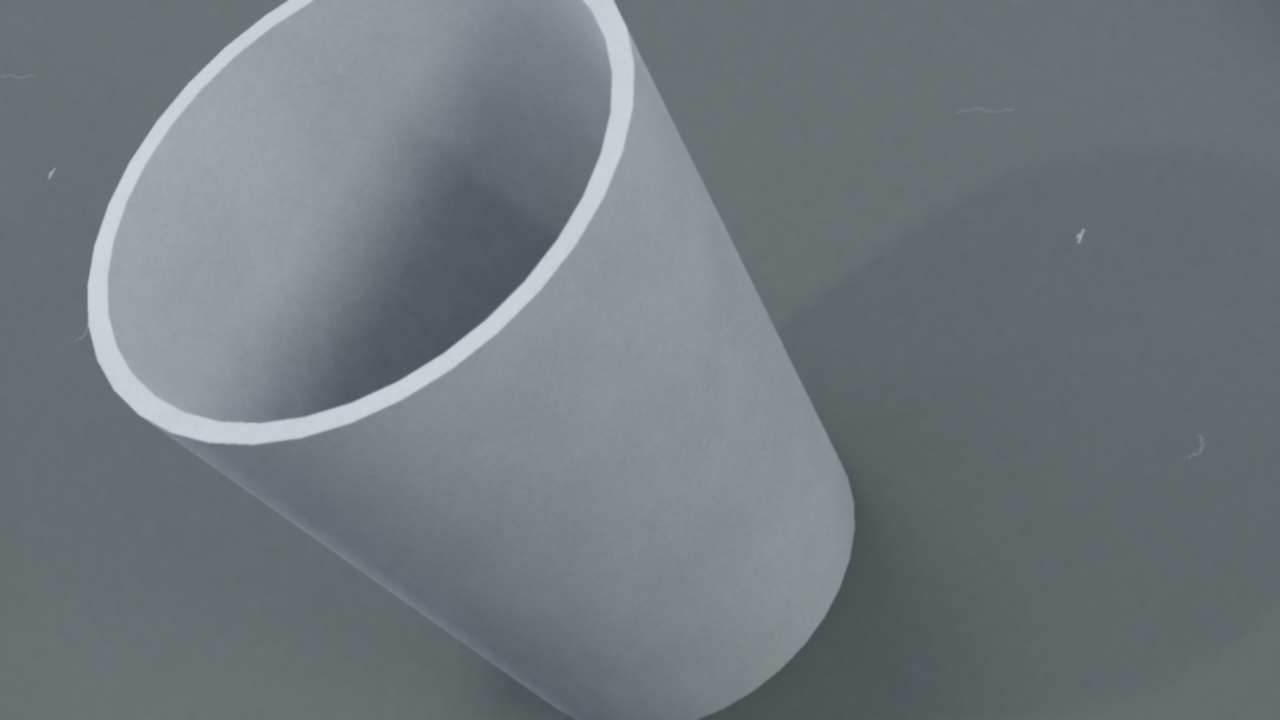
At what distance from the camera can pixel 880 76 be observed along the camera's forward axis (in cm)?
50.0

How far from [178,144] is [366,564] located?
2.45 inches

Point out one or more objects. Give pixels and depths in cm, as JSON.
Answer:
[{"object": "cup", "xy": [553, 434], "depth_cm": 38.4}]

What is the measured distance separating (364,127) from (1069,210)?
10.6cm

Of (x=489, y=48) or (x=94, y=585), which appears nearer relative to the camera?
(x=489, y=48)

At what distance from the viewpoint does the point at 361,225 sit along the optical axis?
17.37 inches

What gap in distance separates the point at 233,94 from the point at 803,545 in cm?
9.9

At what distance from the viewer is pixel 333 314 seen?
1.450 feet

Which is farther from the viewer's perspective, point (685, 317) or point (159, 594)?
point (159, 594)

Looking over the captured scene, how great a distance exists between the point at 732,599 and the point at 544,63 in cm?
7.6

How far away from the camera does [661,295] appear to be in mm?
388

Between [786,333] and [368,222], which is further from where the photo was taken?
[786,333]

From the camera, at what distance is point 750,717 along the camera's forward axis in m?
0.44

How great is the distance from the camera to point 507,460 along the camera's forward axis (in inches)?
15.10

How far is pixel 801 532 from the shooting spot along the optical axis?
16.96 inches

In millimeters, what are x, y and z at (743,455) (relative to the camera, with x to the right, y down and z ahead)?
(14, 13, 413)

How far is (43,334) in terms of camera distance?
0.56 m

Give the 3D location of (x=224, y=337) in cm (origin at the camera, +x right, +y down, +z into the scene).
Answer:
(-5.6, -0.3, 42.5)
